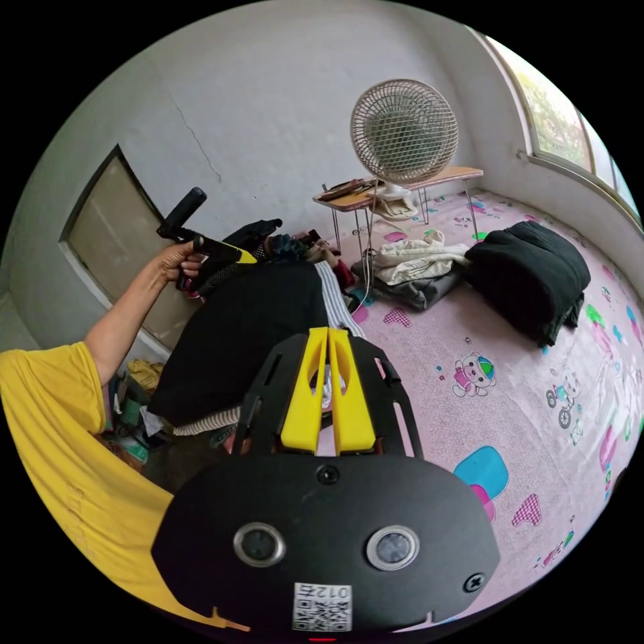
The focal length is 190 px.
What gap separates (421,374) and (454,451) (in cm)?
25.1

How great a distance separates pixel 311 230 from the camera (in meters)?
1.083

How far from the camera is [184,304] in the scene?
1.196 metres

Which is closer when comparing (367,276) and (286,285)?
(286,285)

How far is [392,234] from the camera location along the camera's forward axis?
1043 mm

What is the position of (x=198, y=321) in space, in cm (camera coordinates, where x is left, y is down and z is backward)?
(28.0, -1.4, -36.3)

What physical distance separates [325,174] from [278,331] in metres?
1.205

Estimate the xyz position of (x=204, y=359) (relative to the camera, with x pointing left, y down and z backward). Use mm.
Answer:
(210, 57, -290)

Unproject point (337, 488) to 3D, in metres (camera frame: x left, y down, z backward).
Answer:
(-0.004, 0.044, -0.040)

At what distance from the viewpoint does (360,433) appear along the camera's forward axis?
2.38 inches

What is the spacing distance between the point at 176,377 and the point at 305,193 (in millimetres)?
1215

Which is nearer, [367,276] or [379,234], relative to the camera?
[367,276]

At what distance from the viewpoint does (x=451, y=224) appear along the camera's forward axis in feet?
2.970

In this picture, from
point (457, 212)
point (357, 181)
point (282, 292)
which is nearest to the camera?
point (282, 292)

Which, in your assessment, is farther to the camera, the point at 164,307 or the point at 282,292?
the point at 164,307

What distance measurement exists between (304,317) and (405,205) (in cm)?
50.7

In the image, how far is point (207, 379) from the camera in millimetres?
268

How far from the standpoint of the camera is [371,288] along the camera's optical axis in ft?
2.568

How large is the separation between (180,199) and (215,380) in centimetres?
119.1

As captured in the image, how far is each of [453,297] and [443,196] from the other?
1.200m

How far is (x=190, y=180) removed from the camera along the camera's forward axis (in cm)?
71.5

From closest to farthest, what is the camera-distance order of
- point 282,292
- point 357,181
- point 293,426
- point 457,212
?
point 293,426 → point 282,292 → point 357,181 → point 457,212

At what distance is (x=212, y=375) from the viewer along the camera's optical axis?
0.886ft
